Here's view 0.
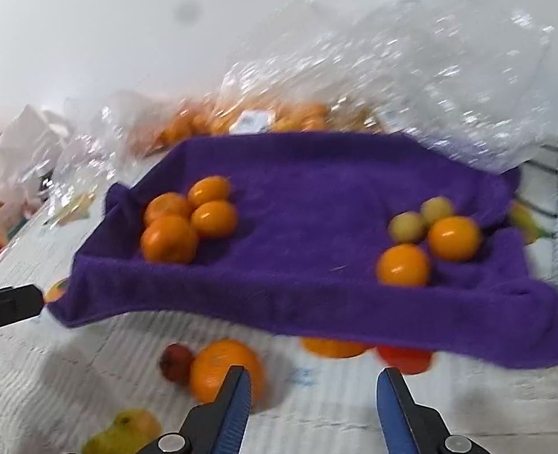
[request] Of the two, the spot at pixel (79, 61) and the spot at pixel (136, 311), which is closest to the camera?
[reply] the spot at pixel (136, 311)
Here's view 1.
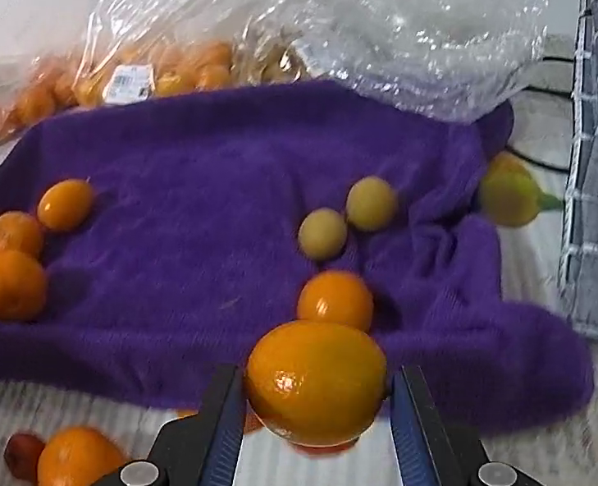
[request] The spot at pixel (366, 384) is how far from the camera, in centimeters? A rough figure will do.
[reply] 11 cm
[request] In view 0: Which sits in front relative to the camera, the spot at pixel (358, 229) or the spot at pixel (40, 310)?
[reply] the spot at pixel (40, 310)
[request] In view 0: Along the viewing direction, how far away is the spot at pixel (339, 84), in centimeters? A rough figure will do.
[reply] 43 cm
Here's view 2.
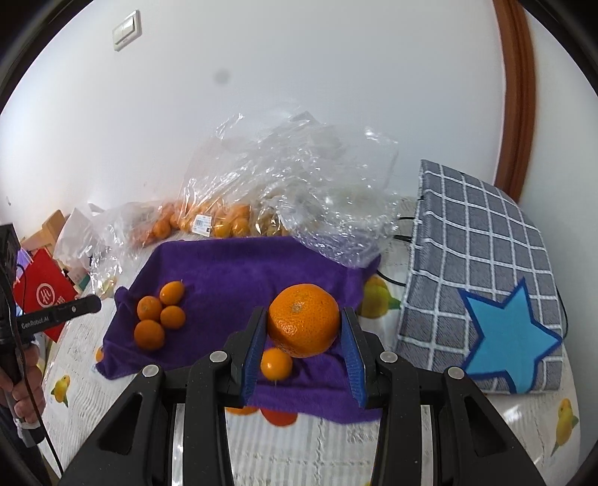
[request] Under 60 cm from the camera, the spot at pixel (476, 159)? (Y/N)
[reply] Y
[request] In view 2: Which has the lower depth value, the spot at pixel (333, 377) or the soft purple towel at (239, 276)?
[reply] the spot at pixel (333, 377)
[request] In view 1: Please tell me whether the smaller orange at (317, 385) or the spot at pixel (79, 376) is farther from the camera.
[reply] the spot at pixel (79, 376)
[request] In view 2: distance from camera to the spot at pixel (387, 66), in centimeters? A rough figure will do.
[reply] 29 cm
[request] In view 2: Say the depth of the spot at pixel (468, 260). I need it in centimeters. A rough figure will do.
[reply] 24 cm
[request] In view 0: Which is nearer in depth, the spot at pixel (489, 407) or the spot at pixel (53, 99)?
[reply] the spot at pixel (489, 407)
